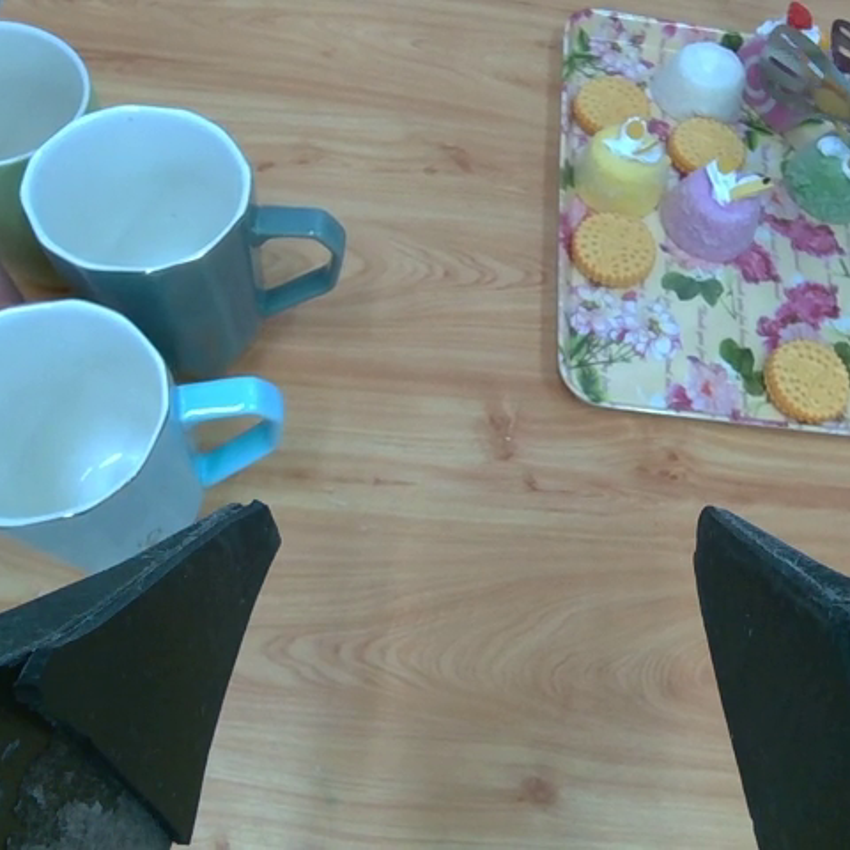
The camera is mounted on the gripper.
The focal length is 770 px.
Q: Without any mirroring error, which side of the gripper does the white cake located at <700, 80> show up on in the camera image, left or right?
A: Right
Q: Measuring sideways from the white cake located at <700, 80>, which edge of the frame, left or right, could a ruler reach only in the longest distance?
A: Left
